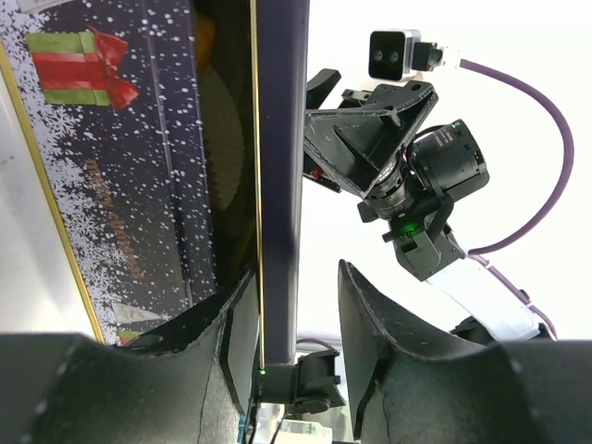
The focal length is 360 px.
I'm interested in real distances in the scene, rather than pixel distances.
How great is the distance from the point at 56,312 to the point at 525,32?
0.73m

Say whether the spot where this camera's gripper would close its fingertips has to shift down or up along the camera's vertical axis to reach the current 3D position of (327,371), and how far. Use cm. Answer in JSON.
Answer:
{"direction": "down", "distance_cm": 22.1}

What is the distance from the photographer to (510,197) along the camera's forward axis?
0.72 metres

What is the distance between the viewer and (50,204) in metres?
0.12

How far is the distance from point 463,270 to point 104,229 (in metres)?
0.39

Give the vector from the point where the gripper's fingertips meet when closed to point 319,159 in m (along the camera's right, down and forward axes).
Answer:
(0.014, -0.062, 0.101)

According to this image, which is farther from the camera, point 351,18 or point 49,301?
point 351,18

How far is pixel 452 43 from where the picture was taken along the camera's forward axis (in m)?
0.60

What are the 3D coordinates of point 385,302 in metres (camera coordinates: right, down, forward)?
(0.022, 0.021, 0.097)

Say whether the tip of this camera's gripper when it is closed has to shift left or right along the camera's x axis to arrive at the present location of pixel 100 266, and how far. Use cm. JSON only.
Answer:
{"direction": "left", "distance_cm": 7.6}

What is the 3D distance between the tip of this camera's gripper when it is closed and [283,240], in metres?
0.02

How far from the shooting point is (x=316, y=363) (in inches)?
23.47

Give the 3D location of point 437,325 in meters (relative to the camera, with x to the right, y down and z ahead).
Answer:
(0.350, 0.261, 0.924)

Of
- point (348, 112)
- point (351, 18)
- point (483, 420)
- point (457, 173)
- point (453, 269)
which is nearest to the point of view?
point (483, 420)

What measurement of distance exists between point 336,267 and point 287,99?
78.4 centimetres

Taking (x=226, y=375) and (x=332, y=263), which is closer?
(x=226, y=375)

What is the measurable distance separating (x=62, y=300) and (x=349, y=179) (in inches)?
7.64

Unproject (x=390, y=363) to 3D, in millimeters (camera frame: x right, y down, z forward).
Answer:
(15, 24, 61)

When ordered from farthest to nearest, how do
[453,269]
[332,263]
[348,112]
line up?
[332,263]
[453,269]
[348,112]

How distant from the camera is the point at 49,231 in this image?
0.405 ft

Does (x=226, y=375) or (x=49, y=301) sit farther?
(x=49, y=301)

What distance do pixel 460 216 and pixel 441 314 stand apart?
0.929 feet

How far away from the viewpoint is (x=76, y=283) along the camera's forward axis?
141 mm

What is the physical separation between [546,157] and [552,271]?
28.9 cm

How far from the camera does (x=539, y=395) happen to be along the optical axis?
3.0 cm

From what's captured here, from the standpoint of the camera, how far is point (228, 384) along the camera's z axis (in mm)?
83

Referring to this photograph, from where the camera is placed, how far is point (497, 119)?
65.2cm
